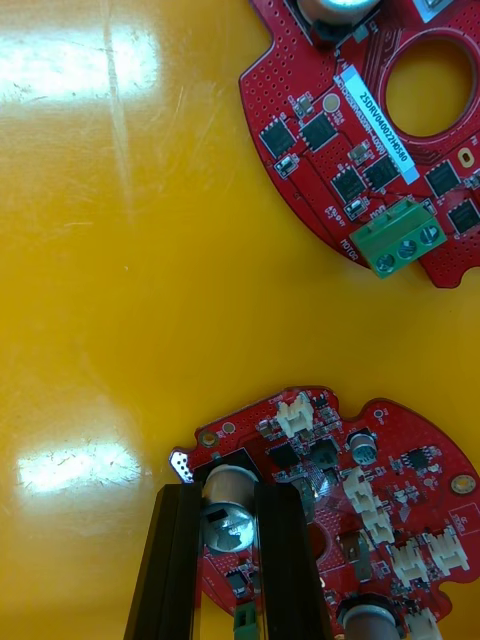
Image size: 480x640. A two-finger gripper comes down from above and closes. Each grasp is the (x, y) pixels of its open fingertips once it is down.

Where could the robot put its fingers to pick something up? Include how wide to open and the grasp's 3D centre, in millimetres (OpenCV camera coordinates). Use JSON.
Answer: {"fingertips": [[349, 182], [425, 287]], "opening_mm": 31, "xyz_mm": [36, -17, 89]}

